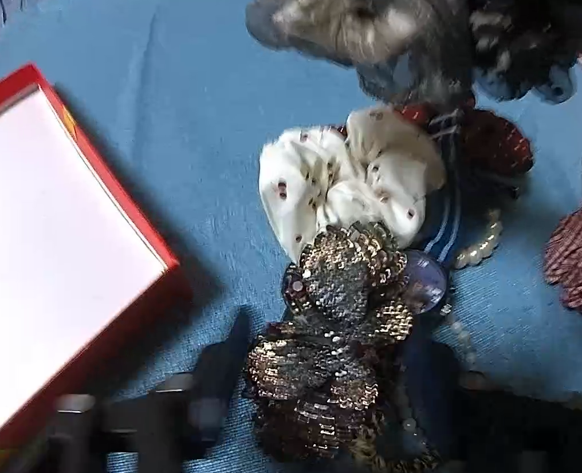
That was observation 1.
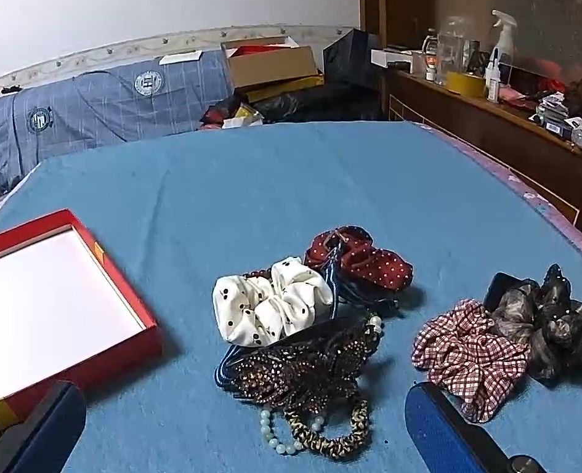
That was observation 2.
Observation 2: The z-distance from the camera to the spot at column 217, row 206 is 18.5 inches.
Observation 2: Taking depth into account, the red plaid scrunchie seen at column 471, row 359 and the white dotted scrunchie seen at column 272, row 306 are 5.8 inches apart.
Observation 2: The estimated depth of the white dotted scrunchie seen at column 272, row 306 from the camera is 10.5 inches.
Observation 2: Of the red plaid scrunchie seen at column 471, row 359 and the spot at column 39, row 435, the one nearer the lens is the spot at column 39, row 435.
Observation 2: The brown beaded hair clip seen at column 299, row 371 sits 8.5 inches from the camera.
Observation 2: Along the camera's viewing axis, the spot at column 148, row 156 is 25.6 inches out.
